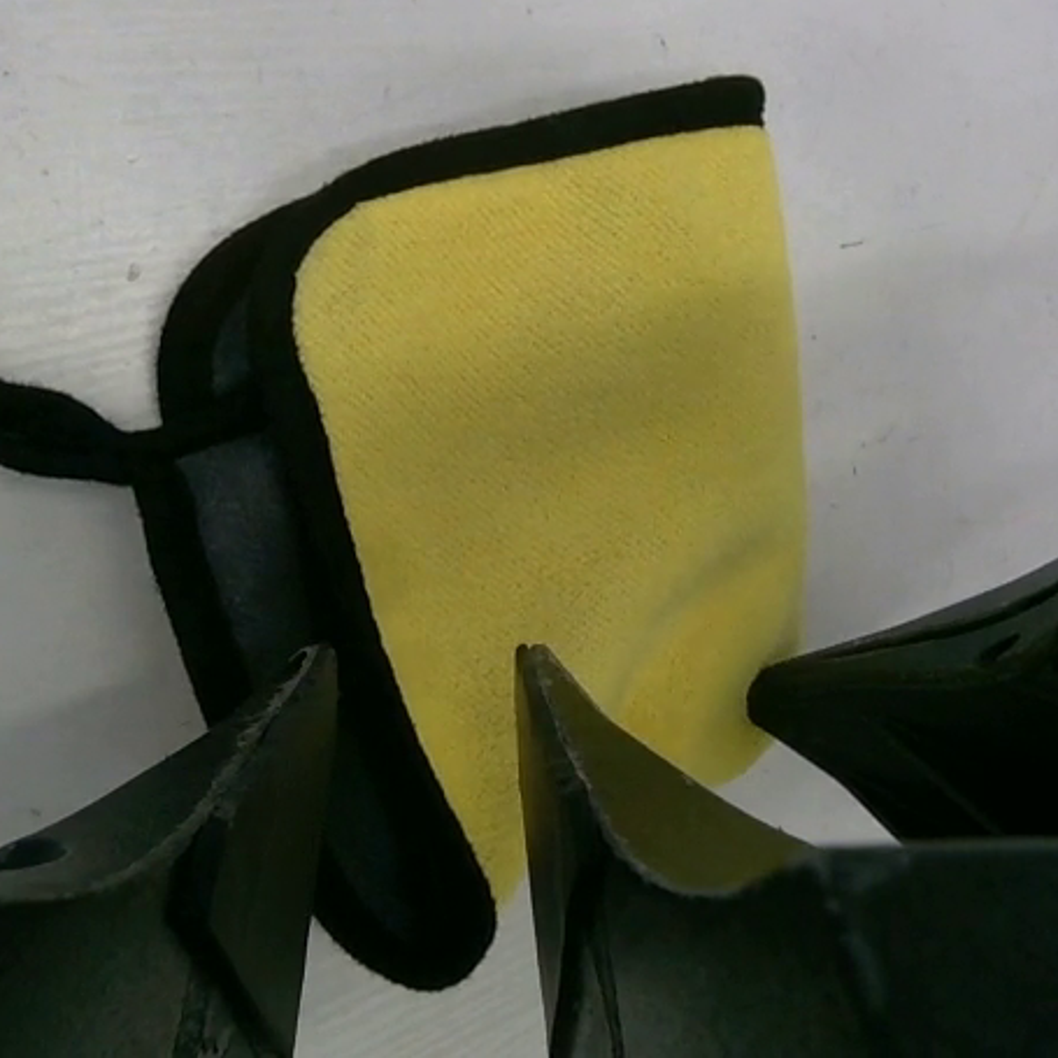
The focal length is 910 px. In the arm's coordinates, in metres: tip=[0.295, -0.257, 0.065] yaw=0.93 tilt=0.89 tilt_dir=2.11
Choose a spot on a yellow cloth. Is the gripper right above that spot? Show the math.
Yellow cloth: pixel (547, 349)
Where the gripper would land: (355, 622)
Gap right in the image: about 0.043 m
Gap up in the image: about 0.057 m
Image right, in the arm's axes = (cos(yaw), sin(yaw)) = (cos(0.93), sin(0.93)) = (0.598, 0.802)
Image up, in the arm's axes = (-sin(yaw), cos(yaw)) = (-0.802, 0.598)
Move = gap right * image right + gap up * image up = 0.043 * (0.598, 0.802) + 0.057 * (-0.802, 0.598) = (-0.020, 0.069) m
Goal = tip + move = (0.295, -0.257) + (-0.020, 0.069) = (0.275, -0.188) m
Length of the move = sqrt((-0.020)^2 + 0.069^2) = 0.072 m
Lined up (within 0.02 m)? 0.072 >= 0.02, so no
